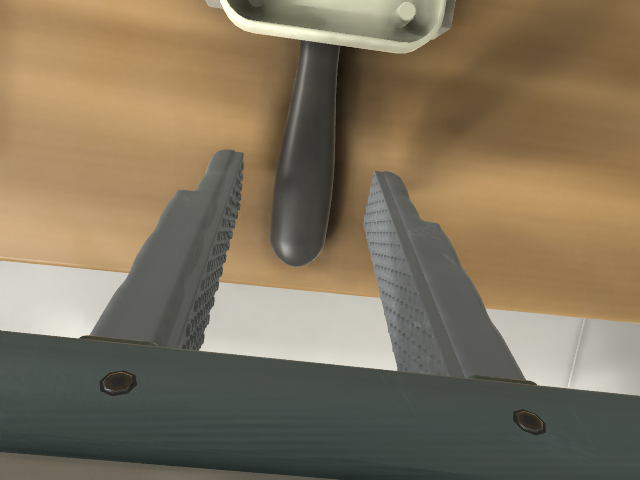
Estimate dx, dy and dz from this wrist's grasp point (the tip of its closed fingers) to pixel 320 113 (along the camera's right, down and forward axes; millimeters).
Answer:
(6, -31, 3)

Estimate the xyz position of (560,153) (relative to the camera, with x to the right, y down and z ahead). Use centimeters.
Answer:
(11.0, -3.9, 23.6)

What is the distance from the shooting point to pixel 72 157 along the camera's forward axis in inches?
8.73

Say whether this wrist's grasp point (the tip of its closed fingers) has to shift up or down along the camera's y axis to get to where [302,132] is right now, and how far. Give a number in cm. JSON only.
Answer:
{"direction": "up", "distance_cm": 2.3}

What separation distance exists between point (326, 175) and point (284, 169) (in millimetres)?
18

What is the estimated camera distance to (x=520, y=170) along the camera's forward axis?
236 millimetres

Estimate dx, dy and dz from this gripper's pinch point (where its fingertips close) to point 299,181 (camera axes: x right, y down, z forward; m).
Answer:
(-0.003, -0.004, 0.006)

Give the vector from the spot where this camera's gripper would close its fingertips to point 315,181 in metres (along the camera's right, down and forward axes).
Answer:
(0.004, -0.004, 0.007)

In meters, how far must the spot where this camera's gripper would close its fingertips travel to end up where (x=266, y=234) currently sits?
0.04

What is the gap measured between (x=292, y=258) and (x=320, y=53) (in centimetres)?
8.4

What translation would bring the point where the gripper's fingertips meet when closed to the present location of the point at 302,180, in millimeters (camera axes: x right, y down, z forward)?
(-1, -4, 6)

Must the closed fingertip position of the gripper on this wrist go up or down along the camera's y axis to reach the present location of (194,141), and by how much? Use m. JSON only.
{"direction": "up", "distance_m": 0.022}

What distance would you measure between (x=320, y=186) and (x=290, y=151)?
0.062 ft

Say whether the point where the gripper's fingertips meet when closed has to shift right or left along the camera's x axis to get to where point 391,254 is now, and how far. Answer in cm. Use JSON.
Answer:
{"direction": "right", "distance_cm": 2.8}

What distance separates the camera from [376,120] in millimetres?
227

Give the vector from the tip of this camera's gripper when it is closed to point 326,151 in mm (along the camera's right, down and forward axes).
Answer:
(8, -16, 6)

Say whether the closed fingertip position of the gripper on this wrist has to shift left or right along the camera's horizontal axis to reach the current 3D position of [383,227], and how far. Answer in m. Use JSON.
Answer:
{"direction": "right", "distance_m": 0.027}

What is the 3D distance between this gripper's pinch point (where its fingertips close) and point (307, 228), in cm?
1.8

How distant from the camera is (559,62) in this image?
227 mm

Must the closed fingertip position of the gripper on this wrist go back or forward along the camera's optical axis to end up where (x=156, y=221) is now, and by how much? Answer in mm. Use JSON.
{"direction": "forward", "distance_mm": 23}
